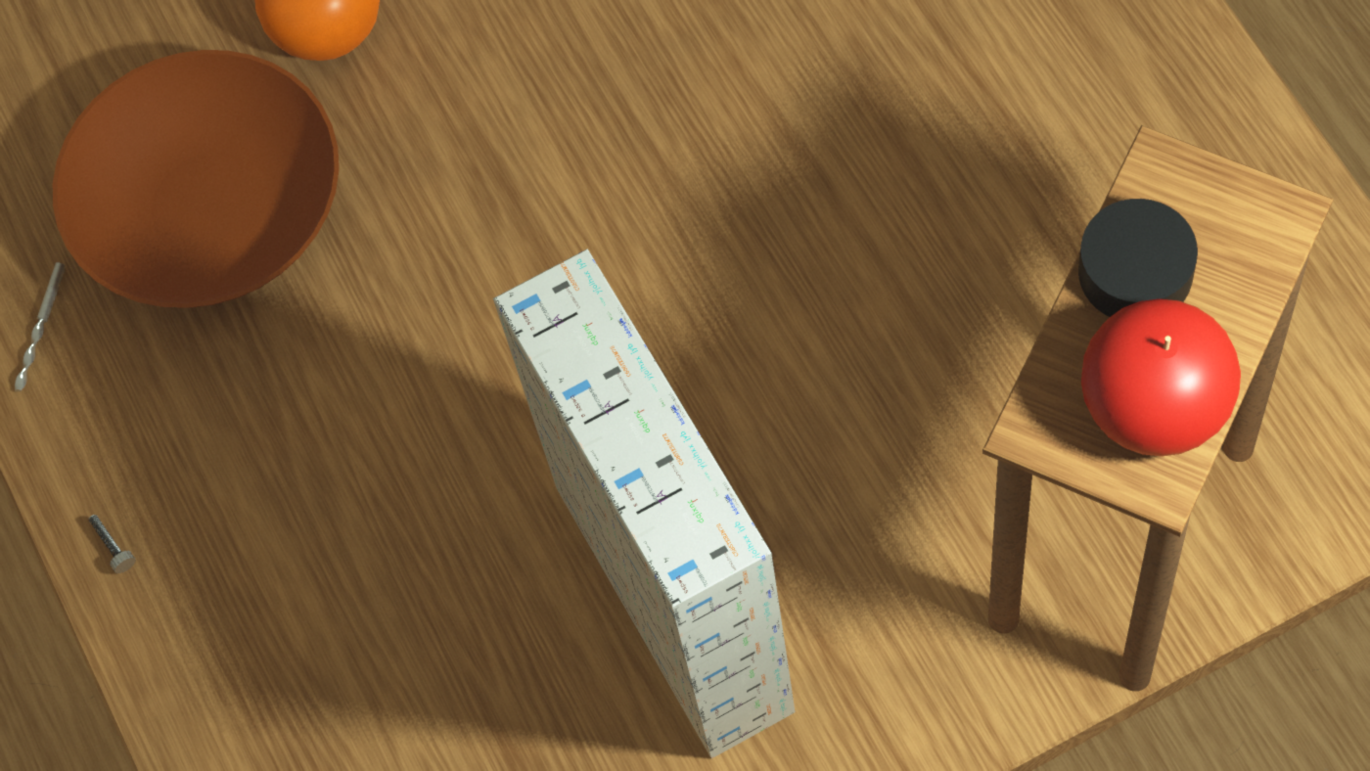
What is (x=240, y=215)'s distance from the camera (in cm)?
174.5

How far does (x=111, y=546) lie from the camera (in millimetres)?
1656

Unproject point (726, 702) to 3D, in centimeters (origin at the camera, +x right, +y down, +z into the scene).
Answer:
(2.3, 17.2, 151.0)

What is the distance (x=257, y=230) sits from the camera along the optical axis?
1740 millimetres

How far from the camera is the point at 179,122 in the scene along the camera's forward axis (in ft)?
5.797

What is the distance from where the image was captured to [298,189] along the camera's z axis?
1742 mm

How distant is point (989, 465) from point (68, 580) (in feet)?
1.813

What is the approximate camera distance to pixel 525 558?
1.642 m

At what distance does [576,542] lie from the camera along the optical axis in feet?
5.393

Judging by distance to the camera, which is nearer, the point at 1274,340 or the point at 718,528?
the point at 718,528

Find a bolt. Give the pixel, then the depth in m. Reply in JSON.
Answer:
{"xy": [119, 557], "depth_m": 1.648}

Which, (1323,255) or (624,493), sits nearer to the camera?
(624,493)

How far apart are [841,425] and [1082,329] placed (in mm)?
328

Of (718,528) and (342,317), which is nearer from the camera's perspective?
(718,528)

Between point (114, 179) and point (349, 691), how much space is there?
1.226ft

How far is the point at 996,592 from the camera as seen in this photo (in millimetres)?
1541

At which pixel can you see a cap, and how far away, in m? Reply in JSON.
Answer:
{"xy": [1136, 255], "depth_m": 1.339}

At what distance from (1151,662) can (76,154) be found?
73.1cm

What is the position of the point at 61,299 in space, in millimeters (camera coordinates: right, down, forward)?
(-389, -53, 1736)
